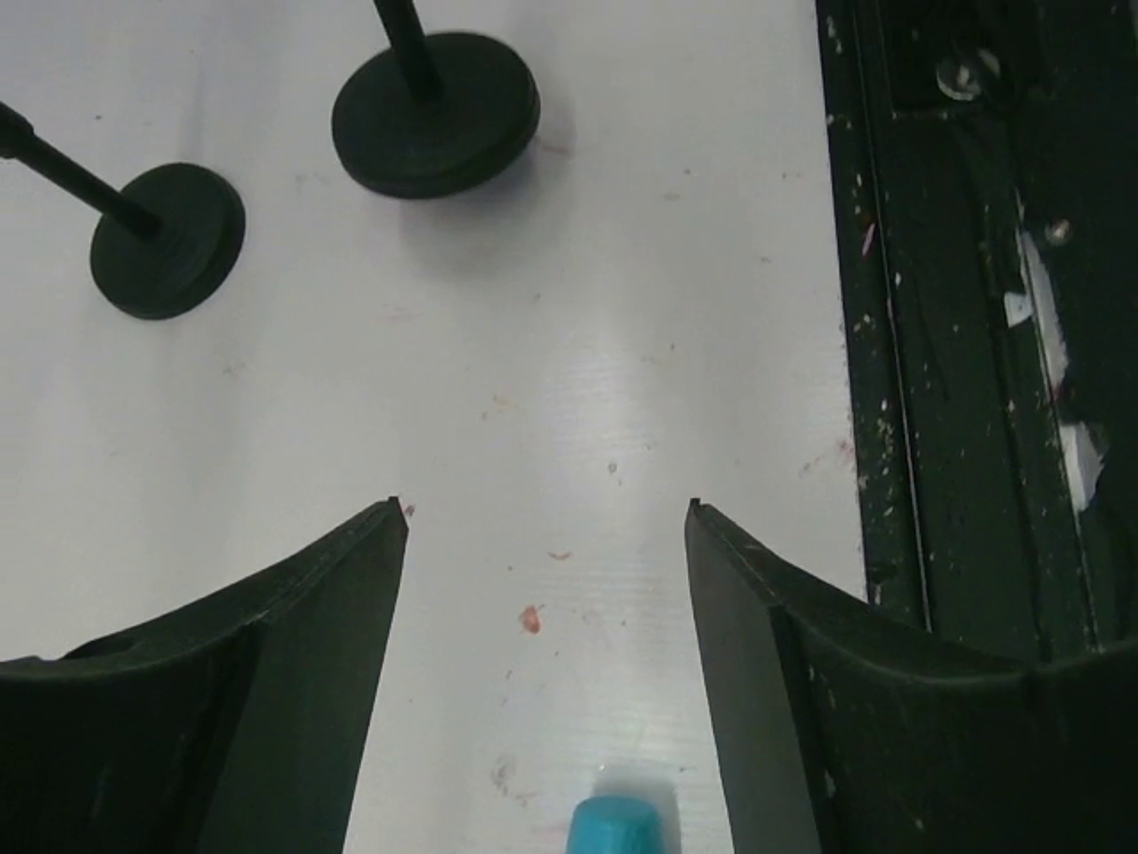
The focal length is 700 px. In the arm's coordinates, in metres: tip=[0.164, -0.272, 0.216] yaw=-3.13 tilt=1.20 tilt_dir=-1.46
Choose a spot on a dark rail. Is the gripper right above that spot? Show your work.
Dark rail: at (969, 319)
Where the gripper would land: (659, 600)
Gap right in the picture ~ 0.157 m
Gap up in the picture ~ 0.129 m
Picture right, in the arm's axes = (cos(yaw), sin(yaw)) = (cos(-3.13), sin(-3.13)) = (-1.000, -0.012)
Picture up, in the arm's axes = (-sin(yaw), cos(yaw)) = (0.012, -1.000)
Move = gap right * picture right + gap up * picture up = 0.157 * (-1.000, -0.012) + 0.129 * (0.012, -1.000) = (-0.155, -0.131) m
New position = tip + move = (0.164, -0.272) + (-0.155, -0.131) = (0.009, -0.403) m
Distance to move = sqrt((-0.155)**2 + (-0.131)**2) = 0.203 m
Lined up (within 0.02 m)? 0.203 >= 0.02, so no
